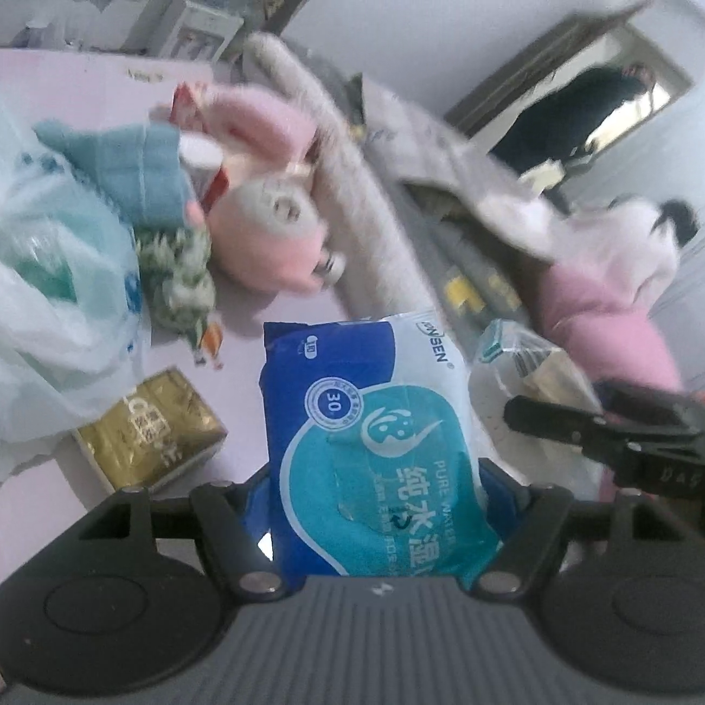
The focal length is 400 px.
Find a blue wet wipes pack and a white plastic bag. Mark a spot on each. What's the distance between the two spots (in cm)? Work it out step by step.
Blue wet wipes pack: at (375, 478), depth: about 11.3 cm
White plastic bag: at (40, 319), depth: about 12.0 cm
Difference in the image plane: about 14.9 cm
Depth difference = 12.0 - 11.3 = 0.7 cm
Straight-line distance = sqrt(difference in the image plane^2 + depth difference^2) = sqrt(14.9^2 + 0.7^2) = 14.9 cm
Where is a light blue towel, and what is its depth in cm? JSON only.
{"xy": [134, 162], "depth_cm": 19.1}
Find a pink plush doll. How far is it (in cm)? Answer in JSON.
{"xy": [267, 229], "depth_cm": 26.3}
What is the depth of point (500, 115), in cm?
228.2
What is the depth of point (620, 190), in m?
2.111
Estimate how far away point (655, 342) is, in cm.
54.2
